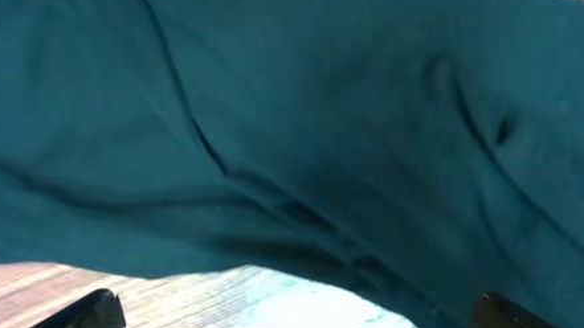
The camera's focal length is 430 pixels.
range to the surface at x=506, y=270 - 20.2 cm
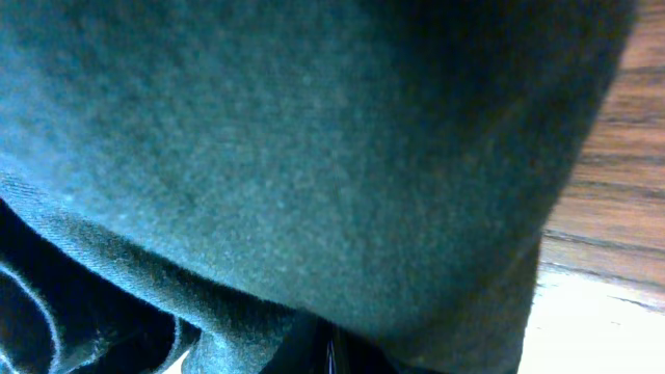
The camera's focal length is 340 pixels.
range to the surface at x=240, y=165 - 6.5 cm
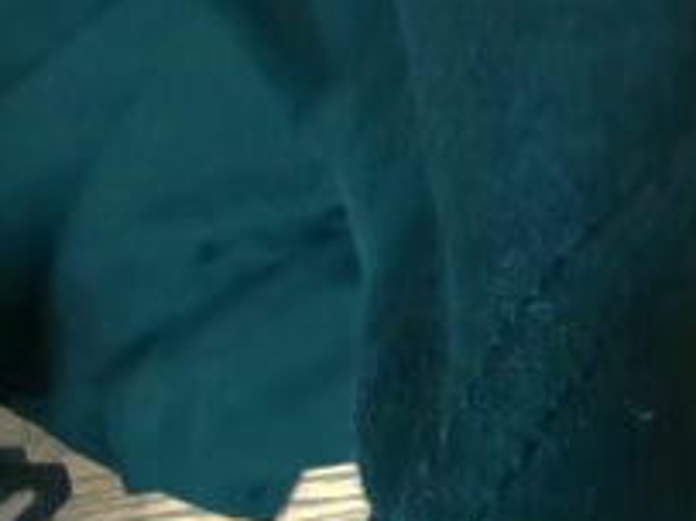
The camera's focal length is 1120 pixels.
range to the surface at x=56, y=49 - 49.6 cm
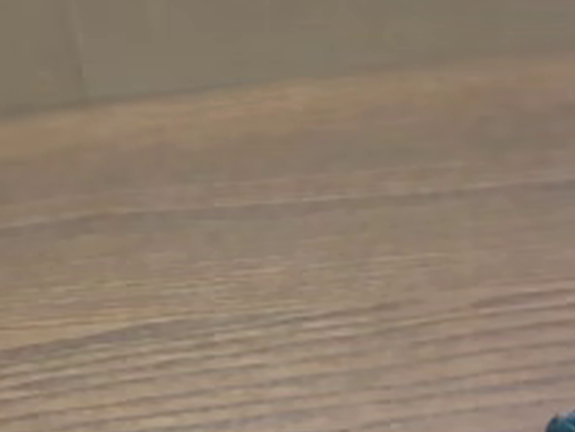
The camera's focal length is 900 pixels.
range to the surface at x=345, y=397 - 36.9 cm
